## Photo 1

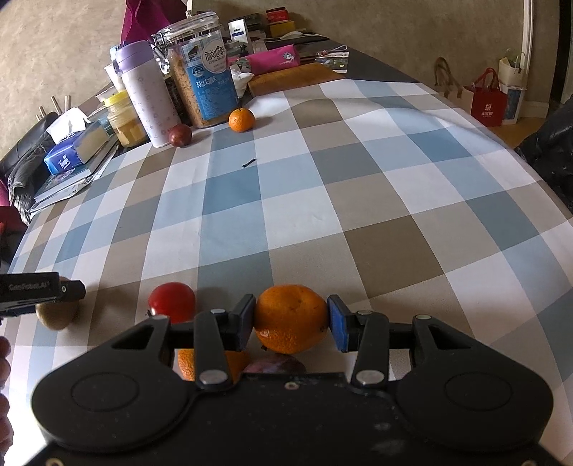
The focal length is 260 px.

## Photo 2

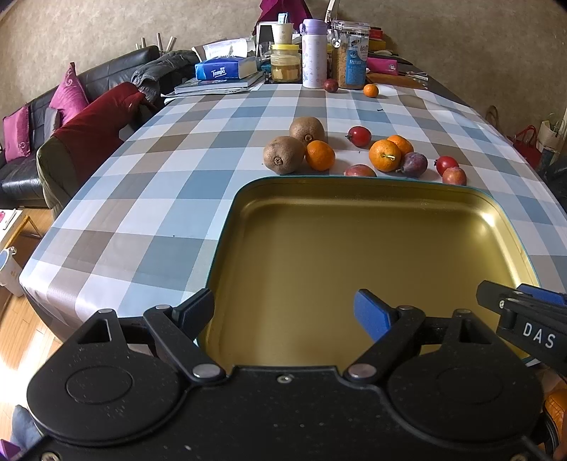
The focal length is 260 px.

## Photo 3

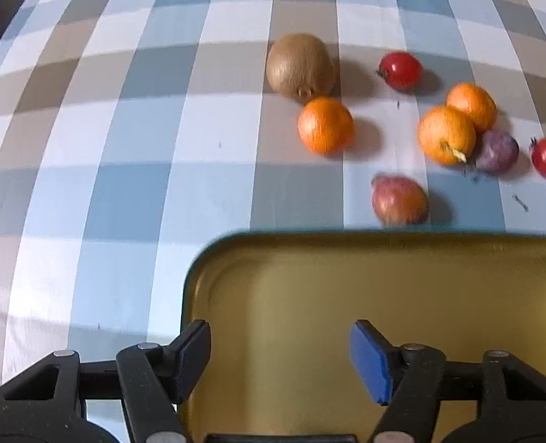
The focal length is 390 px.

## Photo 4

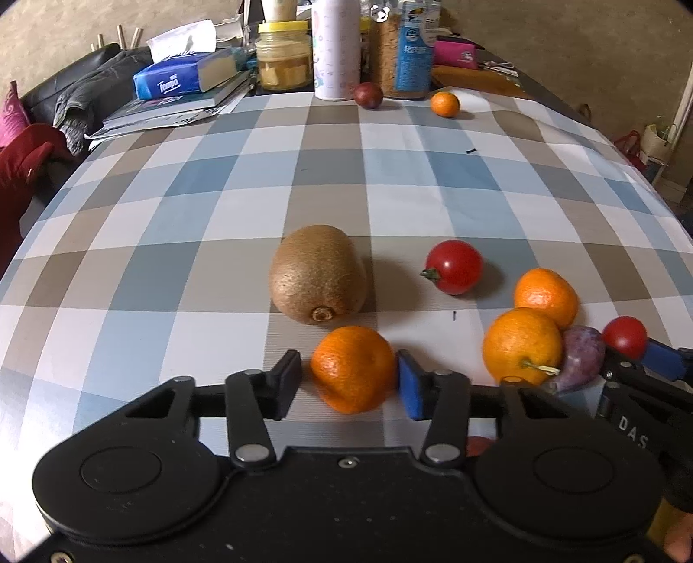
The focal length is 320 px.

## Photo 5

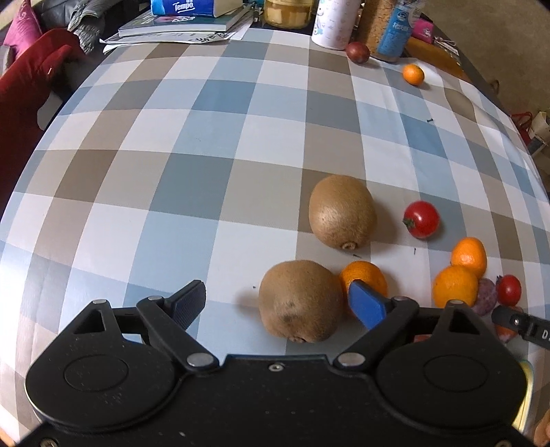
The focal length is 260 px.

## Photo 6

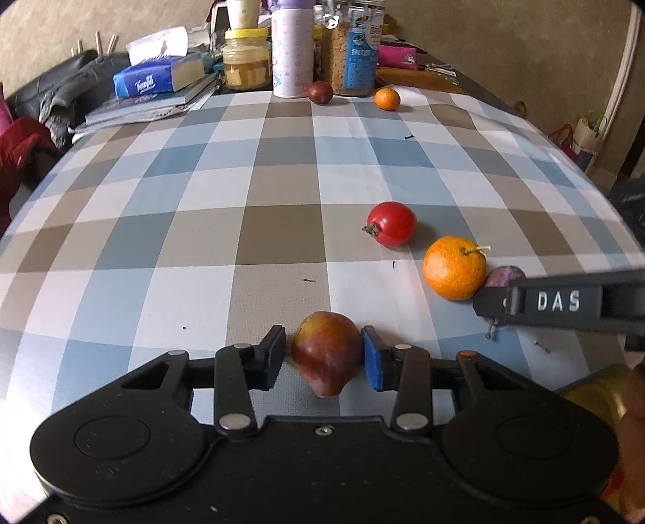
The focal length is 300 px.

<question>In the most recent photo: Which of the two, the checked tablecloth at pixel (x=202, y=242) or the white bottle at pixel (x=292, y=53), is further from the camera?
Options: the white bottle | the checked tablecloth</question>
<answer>the white bottle</answer>
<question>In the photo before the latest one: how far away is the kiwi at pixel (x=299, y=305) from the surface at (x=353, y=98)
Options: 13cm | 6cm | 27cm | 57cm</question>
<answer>27cm</answer>
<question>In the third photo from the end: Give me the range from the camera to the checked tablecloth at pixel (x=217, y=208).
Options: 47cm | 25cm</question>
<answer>25cm</answer>
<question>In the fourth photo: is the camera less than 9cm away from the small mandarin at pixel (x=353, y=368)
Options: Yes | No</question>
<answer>No</answer>
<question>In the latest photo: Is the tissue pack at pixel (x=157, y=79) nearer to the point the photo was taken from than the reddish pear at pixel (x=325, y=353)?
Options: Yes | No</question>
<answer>No</answer>
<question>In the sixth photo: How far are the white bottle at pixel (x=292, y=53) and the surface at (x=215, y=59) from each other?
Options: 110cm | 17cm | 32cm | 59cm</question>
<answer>32cm</answer>
